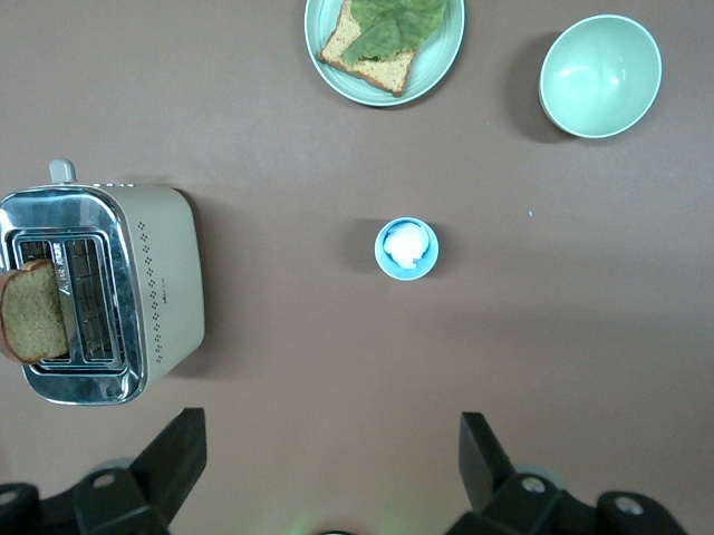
Operator: Looking at this photo, would you say the point at <570, 430> is nearer to the camera than the point at <370, 27>? (yes/no)
Robot: no
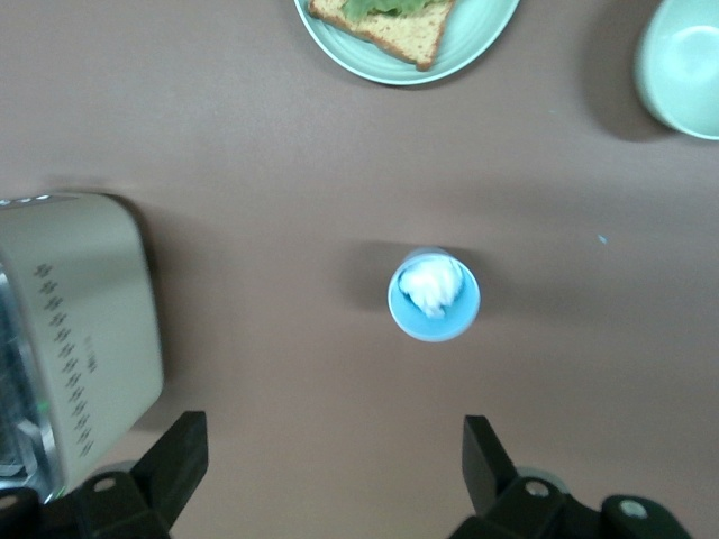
Operator: Looking at this photo, would you say the point at <237, 407> is nearer to the camera than the point at <101, 389>? (yes/no)
Robot: no
